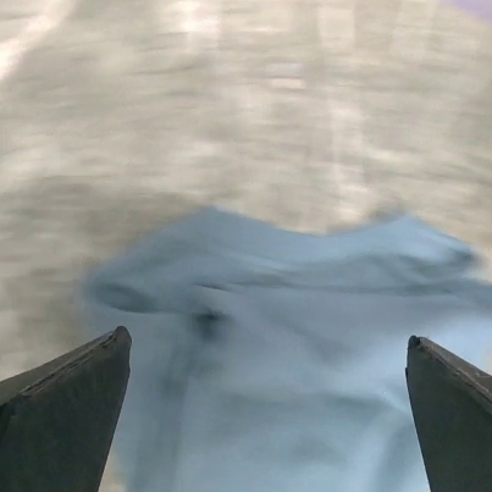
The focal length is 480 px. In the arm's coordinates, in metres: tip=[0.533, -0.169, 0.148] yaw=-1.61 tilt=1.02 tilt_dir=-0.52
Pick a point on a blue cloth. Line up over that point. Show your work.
Blue cloth: pixel (267, 446)
Where the gripper would land: (130, 315)
Error right in the picture ~ 0.091 m
Error up in the picture ~ -0.090 m
Picture right, in the arm's axes = (cos(yaw), sin(yaw)) = (cos(-1.61), sin(-1.61)) = (-0.039, -0.999)
Picture up, in the arm's axes = (-sin(yaw), cos(yaw)) = (0.999, -0.039)
Move = error right * picture right + error up * picture up = 0.091 * (-0.039, -0.999) + (-0.090) * (0.999, -0.039) = (-0.093, -0.087) m
Goal = tip + move = (0.533, -0.169) + (-0.093, -0.087) = (0.440, -0.256) m
Length of the move = sqrt((-0.093)**2 + (-0.087)**2) = 0.127 m
Lined up before moving (within 0.02 m)? 0.127 >= 0.02, so no
